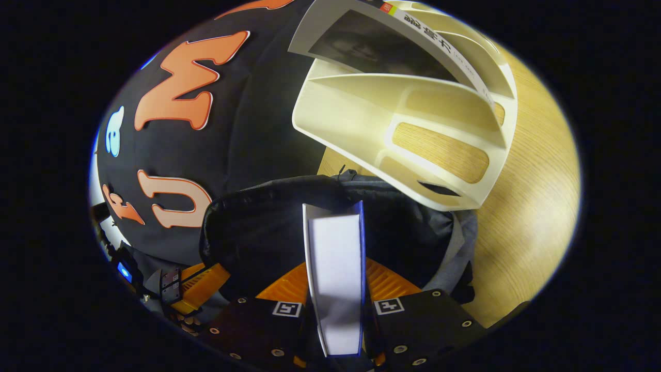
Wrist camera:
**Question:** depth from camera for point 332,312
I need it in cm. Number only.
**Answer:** 8.3

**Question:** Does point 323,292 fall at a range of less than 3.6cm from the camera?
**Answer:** No

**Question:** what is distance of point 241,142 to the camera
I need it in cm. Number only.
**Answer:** 38.3

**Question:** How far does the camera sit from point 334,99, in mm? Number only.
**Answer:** 226

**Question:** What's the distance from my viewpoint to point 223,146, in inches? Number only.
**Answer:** 14.3

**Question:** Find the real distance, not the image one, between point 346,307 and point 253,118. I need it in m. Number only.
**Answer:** 0.464

